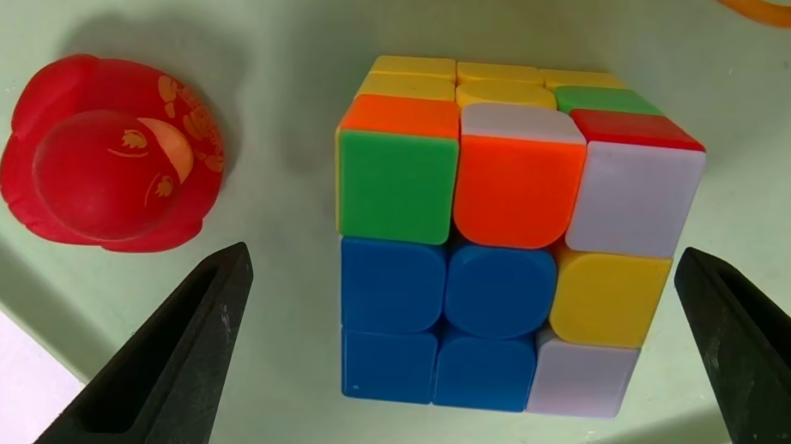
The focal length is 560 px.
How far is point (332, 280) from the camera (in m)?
0.161
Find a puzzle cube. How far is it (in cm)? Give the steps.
Position in the image: (495, 253)
Opposite edges: (338, 223), (673, 252)
Size in the image = √((673 - 338)² + (252 - 223)²) = 336 px
Real size ≈ 5.4 cm
Distance from the camera = focal length × real size / size in the image = 560 × 5.4 / 336 = 9.0 cm
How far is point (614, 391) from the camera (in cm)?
10.5
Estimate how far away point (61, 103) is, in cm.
11.7
